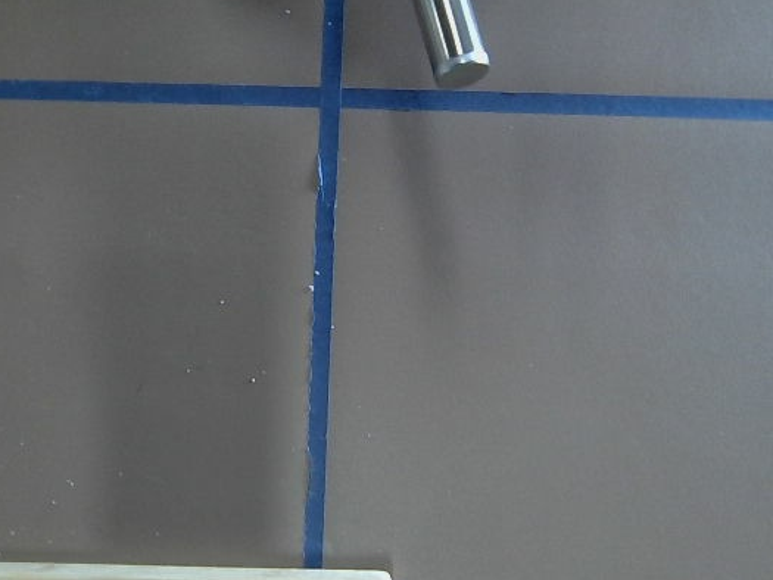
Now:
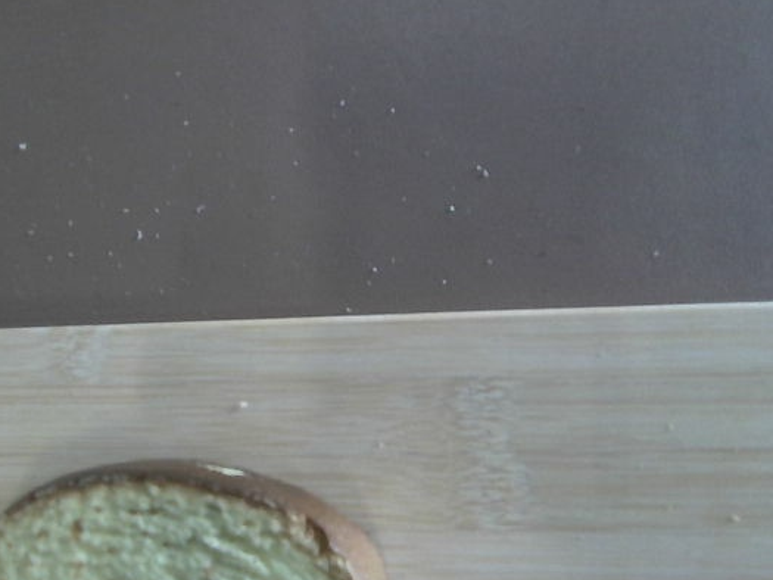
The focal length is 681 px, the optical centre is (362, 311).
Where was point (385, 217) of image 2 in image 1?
[15, 508]
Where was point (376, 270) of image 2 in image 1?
[10, 536]
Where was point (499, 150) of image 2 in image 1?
[76, 476]
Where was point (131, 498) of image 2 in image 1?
out of view
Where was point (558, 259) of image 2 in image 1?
[105, 537]
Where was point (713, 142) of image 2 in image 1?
[185, 480]
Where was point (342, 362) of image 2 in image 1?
out of view
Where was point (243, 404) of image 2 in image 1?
out of view
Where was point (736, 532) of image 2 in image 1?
out of view
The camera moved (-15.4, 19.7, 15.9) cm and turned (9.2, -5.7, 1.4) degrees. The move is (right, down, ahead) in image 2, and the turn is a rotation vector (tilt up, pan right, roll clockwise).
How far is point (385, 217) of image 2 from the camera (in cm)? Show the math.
In image 1: (15, 508)
Lens distortion: small
With the camera's turn undone = (15, 508) rotated by (-9.2, 5.7, -1.4) degrees = (85, 629)
Disparity in y = 629 − 217 = 412 px
Pixels from centre = 629 − 311 = 318 px
Depth = (focal length × move down − pixels from centre × move ahead) / disparity = (681 × 19.7 − 318 × 15.9) / 412 = (13415.7 − 5056.2) / 412 = 8359.5 / 412 = 20.3 cm
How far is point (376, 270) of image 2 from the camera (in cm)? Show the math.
In image 1: (10, 536)
Lens distortion: small
With the camera's turn undone = (10, 536) rotated by (-9.2, 5.7, -1.4) degrees = (78, 660)
Disparity in y = 660 − 270 = 390 px
Pixels from centre = 660 − 311 = 349 px
Depth = (focal length × move down − pixels from centre × move ahead) / disparity = (681 × 19.7 − 349 × 15.9) / 390 = (13415.7 − 5549.1) / 390 = 7866.6 / 390 = 20.2 cm
